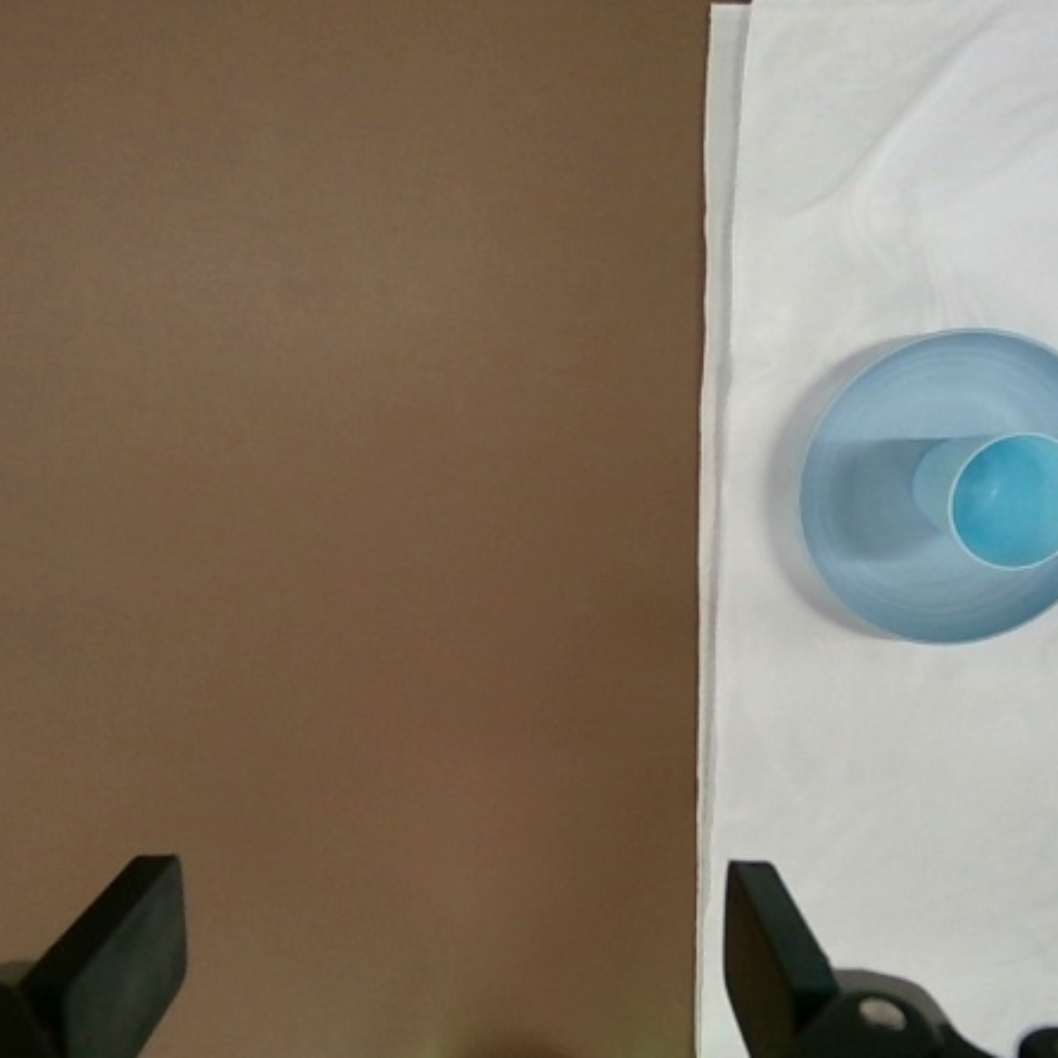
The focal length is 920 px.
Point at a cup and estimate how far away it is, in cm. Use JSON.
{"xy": [1009, 495], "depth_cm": 54.3}
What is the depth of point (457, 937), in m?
0.681
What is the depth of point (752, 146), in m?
0.554
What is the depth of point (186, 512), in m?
0.626
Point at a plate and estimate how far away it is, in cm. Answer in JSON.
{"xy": [956, 383], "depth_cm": 57.4}
